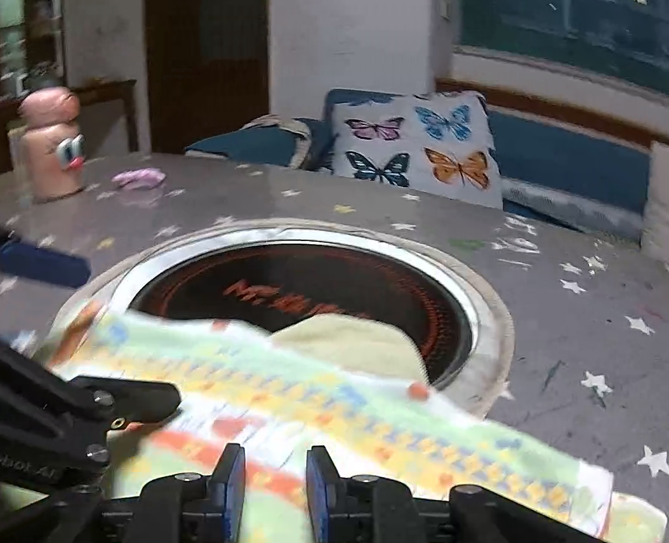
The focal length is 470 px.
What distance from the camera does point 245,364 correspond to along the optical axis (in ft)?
0.706

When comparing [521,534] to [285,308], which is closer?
[521,534]

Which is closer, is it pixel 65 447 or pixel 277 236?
pixel 65 447

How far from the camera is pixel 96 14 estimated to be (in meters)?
2.469

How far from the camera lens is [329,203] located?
1.733ft

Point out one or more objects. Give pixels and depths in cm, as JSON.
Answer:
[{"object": "garment", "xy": [337, 405], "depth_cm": 19.1}]

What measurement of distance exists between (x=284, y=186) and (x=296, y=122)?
1369 millimetres

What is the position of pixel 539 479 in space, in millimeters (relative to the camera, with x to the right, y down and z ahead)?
(87, 81, 166)

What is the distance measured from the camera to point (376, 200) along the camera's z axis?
55.3 cm

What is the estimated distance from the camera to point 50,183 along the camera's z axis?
53.1 cm

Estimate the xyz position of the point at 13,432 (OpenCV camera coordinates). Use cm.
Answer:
(-8.6, 4.1, 10.0)

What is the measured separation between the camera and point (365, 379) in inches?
8.34

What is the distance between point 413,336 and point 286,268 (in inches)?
4.98

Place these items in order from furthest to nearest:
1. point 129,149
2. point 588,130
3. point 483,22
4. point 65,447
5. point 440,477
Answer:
point 129,149, point 483,22, point 588,130, point 440,477, point 65,447

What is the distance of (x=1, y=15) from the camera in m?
3.155

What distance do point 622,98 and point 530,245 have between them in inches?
84.71

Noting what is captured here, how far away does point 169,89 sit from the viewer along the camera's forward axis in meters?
2.617

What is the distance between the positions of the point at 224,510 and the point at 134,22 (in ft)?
9.928
